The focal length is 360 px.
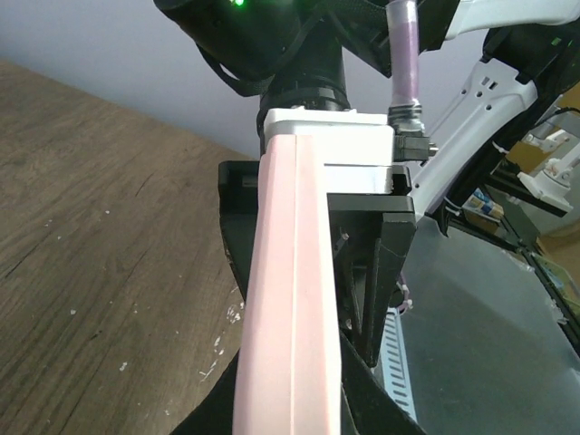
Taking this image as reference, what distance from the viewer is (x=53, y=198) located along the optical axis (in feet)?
1.47

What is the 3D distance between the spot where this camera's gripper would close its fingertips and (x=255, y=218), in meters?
0.09

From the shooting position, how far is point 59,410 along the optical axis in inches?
11.34

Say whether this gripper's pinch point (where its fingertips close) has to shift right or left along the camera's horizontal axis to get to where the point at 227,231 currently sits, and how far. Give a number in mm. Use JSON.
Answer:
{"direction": "left", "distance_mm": 32}

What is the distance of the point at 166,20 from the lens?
63.6cm

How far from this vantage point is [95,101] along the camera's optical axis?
0.66 metres

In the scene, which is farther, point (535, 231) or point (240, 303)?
point (535, 231)

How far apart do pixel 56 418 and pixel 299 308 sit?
325 mm

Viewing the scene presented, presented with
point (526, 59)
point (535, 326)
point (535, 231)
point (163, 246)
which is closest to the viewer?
point (526, 59)

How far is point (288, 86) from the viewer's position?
0.671 feet

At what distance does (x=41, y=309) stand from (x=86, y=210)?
5.99 inches

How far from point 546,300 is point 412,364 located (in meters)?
0.47

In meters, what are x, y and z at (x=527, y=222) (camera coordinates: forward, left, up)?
(3.494, -2.328, -0.018)

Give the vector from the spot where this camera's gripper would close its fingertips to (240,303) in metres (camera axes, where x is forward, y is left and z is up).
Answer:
(0.344, 0.066, -0.067)

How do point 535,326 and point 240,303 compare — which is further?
point 535,326

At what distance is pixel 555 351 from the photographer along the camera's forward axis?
619 millimetres

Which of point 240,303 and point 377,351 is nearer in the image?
point 377,351

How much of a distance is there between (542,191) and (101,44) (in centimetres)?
138.6

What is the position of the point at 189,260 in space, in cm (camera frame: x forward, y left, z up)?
(46.0, 13.5, -5.2)

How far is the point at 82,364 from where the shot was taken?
32.0 centimetres

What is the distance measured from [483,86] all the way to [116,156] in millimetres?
521

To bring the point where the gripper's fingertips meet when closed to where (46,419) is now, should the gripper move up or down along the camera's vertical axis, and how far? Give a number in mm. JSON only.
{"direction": "down", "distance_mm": 124}

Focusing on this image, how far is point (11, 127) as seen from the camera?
518mm

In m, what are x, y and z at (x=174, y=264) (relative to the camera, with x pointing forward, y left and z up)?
(0.445, 0.150, -0.055)

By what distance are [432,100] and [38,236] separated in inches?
26.48

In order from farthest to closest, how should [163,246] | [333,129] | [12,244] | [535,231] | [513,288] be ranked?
[535,231]
[513,288]
[163,246]
[12,244]
[333,129]

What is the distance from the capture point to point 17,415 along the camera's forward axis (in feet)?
0.91
